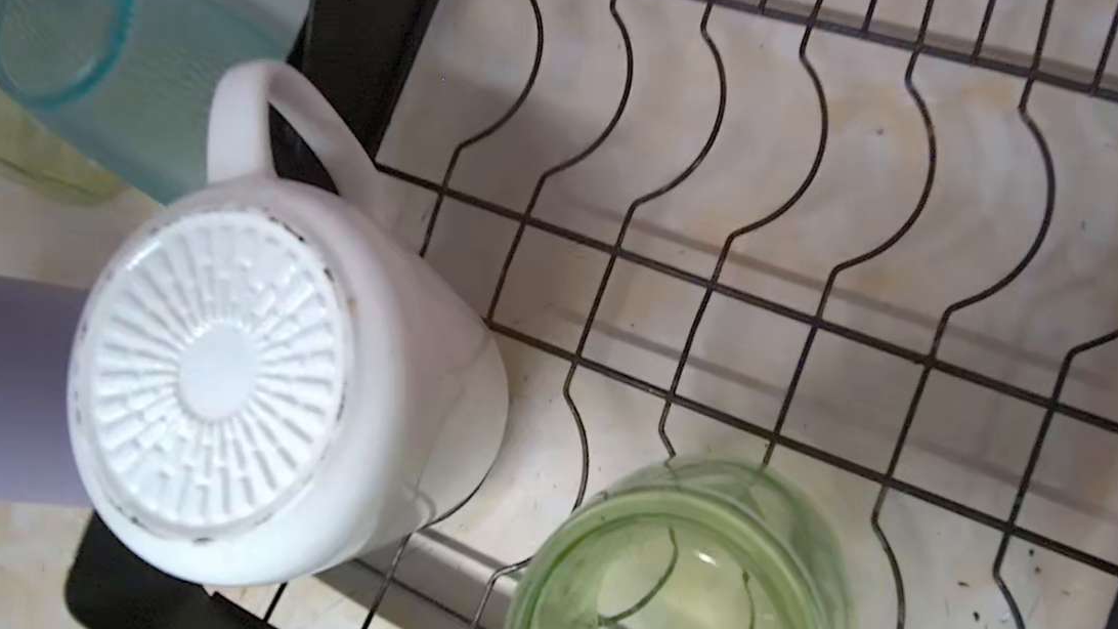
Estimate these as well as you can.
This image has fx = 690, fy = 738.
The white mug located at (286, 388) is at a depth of 6 in.
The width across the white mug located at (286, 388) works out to 4 in.
